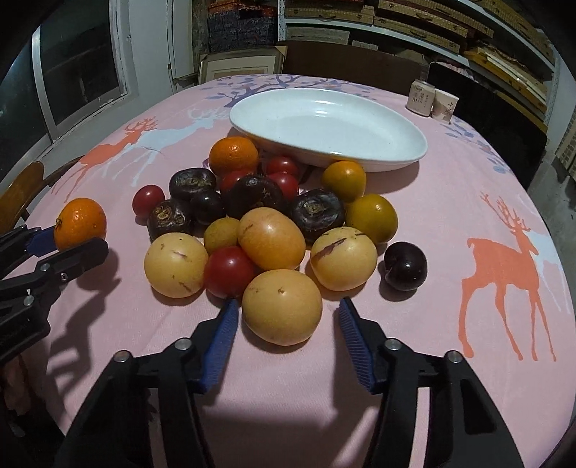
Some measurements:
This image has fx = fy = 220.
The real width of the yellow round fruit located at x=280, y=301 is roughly 4 centimetres.
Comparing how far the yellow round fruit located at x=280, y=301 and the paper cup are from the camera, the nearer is the yellow round fruit.
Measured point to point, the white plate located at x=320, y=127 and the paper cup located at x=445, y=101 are 40 centimetres apart.
